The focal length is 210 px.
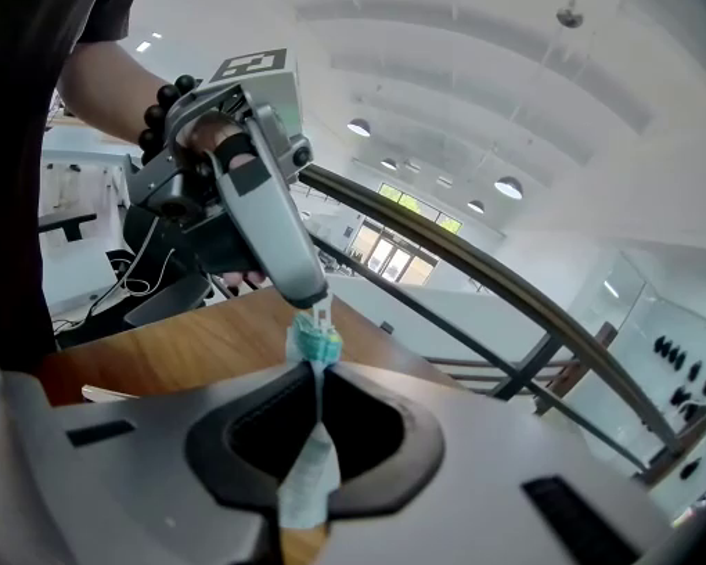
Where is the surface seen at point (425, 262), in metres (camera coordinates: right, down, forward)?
(2.536, -0.661, 7.156)

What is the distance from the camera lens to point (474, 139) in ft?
12.080

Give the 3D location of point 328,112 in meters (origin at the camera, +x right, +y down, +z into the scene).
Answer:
(-0.516, -4.531, 4.474)

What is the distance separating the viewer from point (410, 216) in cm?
58.6

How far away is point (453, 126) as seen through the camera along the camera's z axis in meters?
3.661

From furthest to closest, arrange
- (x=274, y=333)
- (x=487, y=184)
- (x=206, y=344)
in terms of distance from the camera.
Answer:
(x=487, y=184) > (x=274, y=333) > (x=206, y=344)

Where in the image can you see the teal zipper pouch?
[308,468]

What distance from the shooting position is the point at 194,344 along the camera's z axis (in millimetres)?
242

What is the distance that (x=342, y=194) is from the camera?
640mm

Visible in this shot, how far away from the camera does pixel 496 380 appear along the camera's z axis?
1.949 meters

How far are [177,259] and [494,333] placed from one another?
2.522 meters

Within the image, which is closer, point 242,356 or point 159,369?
point 159,369

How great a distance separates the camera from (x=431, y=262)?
709.9 centimetres

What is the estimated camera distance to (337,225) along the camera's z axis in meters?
7.149

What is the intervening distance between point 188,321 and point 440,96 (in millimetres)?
4906

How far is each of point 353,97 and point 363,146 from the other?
2.289m

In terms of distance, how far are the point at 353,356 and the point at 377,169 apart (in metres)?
7.574

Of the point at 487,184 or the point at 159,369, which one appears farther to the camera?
the point at 487,184
